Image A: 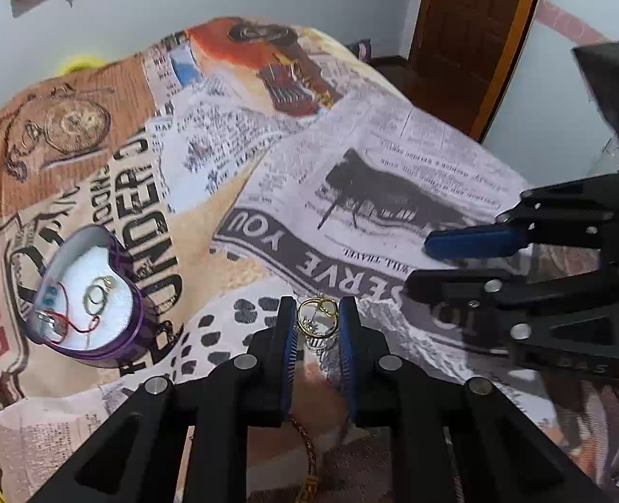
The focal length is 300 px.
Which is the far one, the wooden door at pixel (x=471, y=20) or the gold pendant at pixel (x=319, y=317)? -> the wooden door
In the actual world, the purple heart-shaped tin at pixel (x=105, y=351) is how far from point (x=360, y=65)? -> 59.7 cm
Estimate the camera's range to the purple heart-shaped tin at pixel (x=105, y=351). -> 14.1 cm
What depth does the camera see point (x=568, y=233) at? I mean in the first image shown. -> 10.6 cm
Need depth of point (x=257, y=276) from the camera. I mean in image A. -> 15.9 cm
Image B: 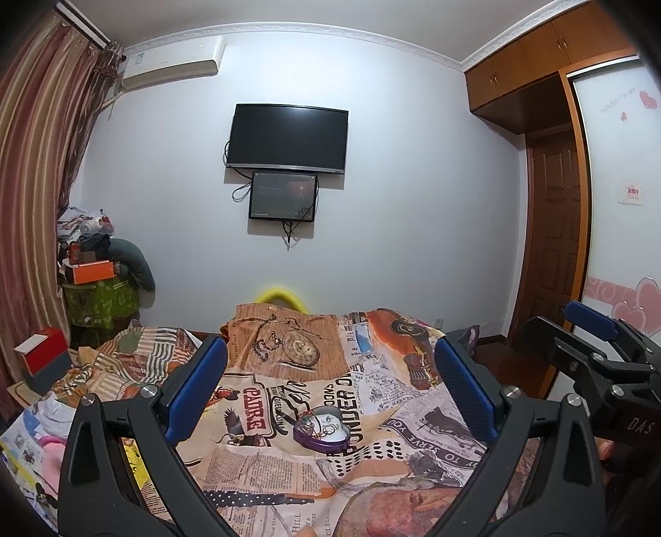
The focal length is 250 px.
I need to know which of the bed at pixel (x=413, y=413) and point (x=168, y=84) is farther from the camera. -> point (x=168, y=84)
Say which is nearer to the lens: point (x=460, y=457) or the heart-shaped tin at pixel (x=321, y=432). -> point (x=460, y=457)
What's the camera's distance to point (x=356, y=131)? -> 153.4 cm
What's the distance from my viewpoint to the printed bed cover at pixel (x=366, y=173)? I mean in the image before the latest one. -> 24.0 cm
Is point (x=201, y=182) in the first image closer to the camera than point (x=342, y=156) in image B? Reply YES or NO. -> YES
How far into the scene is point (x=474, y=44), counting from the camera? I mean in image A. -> 125.9 cm
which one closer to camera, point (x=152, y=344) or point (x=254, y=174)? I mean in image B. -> point (x=152, y=344)
